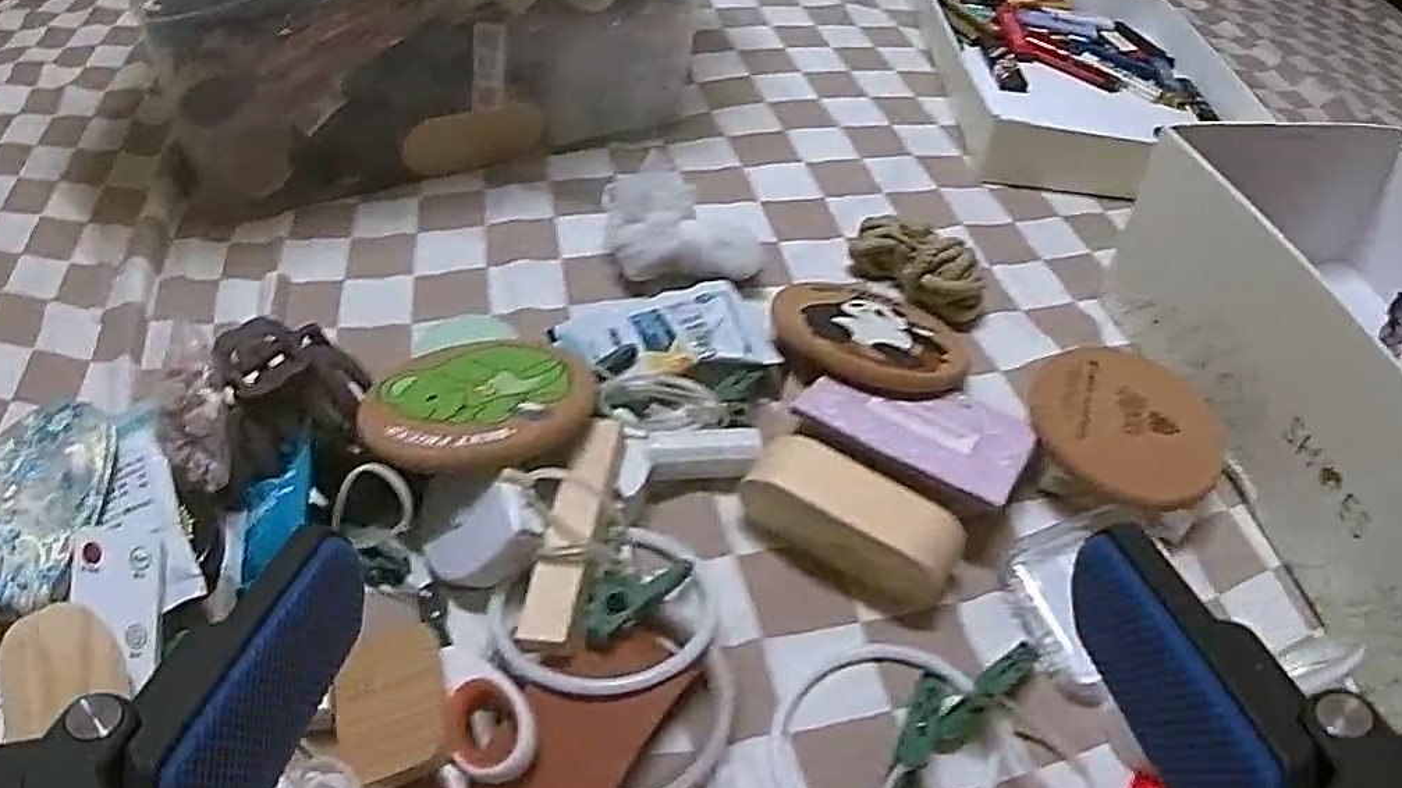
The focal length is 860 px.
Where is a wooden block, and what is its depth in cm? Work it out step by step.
Pixel: (854, 504)
Opposite edges: (749, 472), (951, 580)
Size in the image = √((951 − 749)² + (580 − 472)²) = 229 px
Real size ≈ 8.4 cm
Depth = focal length × real size / size in the image = 860 × 8.4 / 229 = 31.5 cm
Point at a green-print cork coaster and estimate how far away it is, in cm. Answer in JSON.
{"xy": [476, 396], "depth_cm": 32.5}
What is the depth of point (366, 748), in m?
0.229
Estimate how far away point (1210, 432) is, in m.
0.334
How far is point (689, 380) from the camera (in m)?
0.362
